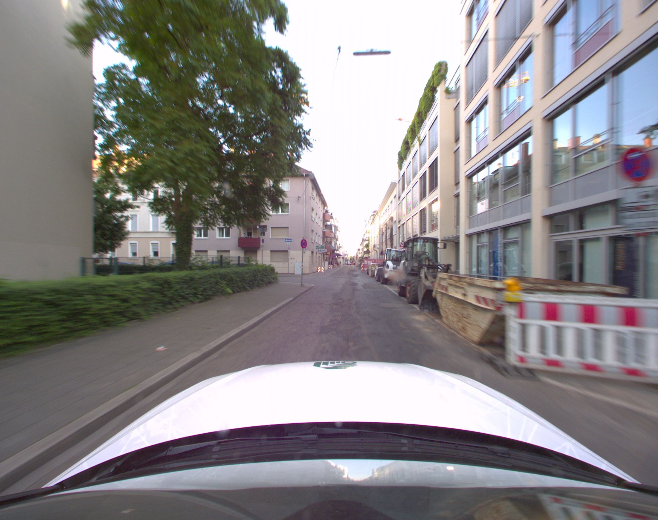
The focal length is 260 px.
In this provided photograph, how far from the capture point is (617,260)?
6.89 meters

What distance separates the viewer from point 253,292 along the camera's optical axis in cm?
1170

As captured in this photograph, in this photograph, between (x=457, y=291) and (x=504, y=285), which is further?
(x=457, y=291)

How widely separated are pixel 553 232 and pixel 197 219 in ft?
59.0

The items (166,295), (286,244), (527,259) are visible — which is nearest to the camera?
(166,295)

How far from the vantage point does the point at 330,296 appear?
10980mm

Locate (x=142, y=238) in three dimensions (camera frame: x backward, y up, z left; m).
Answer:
(-32.55, 2.66, 22.65)

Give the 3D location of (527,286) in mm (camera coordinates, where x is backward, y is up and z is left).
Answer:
(-4088, -399, -3086)

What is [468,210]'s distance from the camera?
50.2 feet

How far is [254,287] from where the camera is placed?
13609 millimetres

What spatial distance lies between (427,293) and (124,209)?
21.2 m

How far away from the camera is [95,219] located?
12489 mm

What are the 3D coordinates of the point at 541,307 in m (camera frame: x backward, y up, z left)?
(-3.58, -0.63, -2.91)

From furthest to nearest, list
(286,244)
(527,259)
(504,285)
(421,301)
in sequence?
(286,244) > (527,259) > (421,301) > (504,285)

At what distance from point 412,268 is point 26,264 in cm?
1311

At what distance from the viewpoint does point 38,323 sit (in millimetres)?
4413

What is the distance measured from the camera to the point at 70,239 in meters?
10.2

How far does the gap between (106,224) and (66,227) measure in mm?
10199

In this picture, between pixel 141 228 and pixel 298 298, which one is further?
pixel 141 228

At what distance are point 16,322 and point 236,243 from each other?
28.3 metres

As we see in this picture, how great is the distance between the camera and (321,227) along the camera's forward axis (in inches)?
1733

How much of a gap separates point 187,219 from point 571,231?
14.9 metres

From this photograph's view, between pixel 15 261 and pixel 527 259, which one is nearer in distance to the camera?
pixel 15 261
